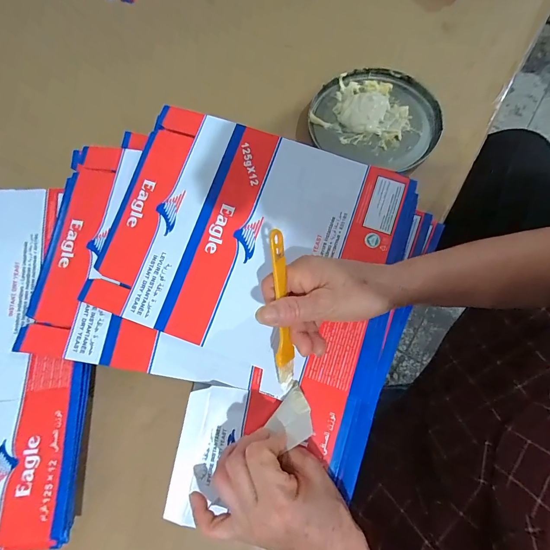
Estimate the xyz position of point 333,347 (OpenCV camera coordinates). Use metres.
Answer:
(0.056, 0.069, 0.314)

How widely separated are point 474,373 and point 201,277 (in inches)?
13.56

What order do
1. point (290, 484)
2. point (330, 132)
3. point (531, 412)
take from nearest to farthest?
1. point (290, 484)
2. point (531, 412)
3. point (330, 132)

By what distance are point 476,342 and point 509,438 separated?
0.11 m

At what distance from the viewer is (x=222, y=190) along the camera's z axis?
34.8cm

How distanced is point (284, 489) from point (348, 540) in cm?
6.7

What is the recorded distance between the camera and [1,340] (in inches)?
13.12

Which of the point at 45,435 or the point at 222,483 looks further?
the point at 45,435

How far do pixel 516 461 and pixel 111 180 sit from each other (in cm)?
50.2

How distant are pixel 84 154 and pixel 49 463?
1.060 feet

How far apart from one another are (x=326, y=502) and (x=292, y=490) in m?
0.03

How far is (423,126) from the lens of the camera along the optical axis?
430mm

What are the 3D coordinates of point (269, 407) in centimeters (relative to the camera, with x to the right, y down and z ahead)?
(-0.5, 12.1, 30.0)

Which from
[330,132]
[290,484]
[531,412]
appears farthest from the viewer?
[330,132]

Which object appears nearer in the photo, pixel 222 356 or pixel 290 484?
pixel 290 484

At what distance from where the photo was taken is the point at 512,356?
38.0 cm

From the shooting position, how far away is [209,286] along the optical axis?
13.07 inches

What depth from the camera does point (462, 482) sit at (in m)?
0.33

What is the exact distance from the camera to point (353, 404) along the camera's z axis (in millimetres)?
318

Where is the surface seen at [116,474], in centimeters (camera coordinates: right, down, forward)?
(-15.4, 19.4, 32.1)

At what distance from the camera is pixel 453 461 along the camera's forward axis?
356 millimetres

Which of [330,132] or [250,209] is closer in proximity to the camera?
[250,209]

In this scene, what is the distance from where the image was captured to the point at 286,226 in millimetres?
341
